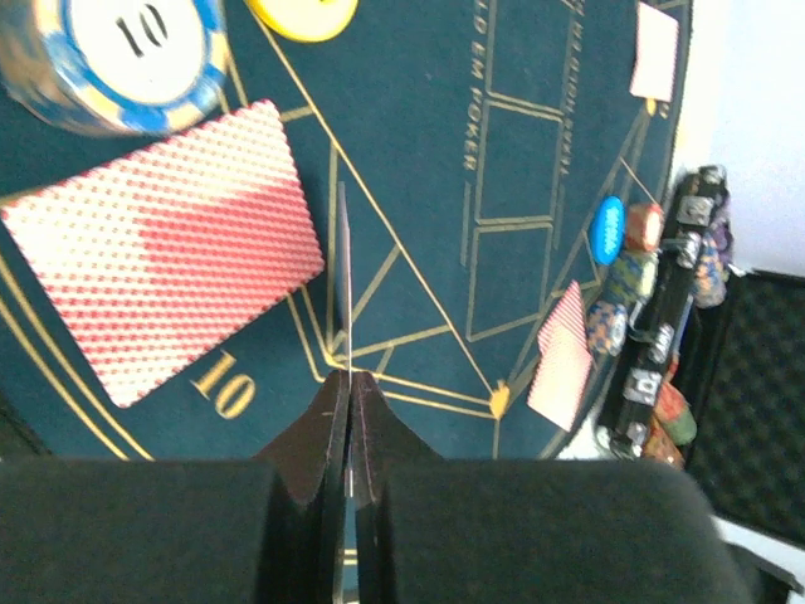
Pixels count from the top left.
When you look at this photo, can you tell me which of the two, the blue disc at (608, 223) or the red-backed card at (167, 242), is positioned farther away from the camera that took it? blue disc
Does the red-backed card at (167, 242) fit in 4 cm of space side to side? no
